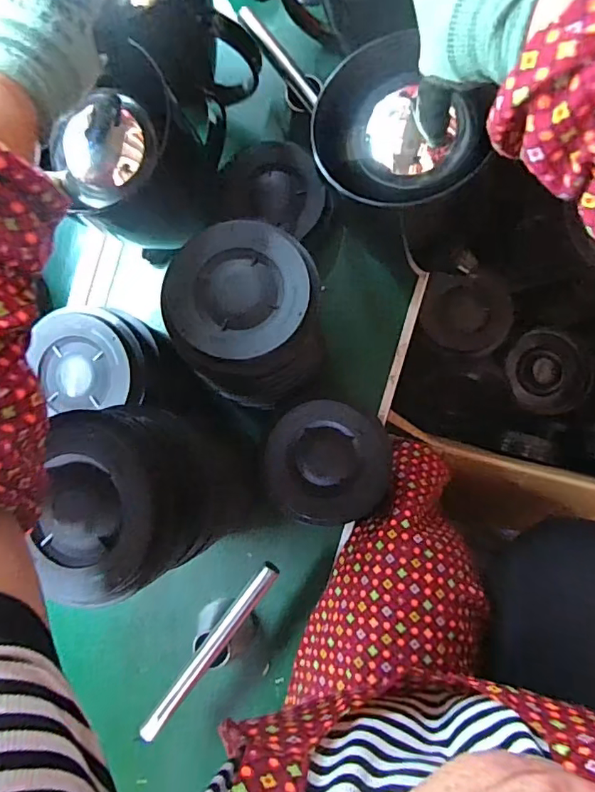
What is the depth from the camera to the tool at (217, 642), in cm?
47.7
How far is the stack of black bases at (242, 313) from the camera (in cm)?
46.0
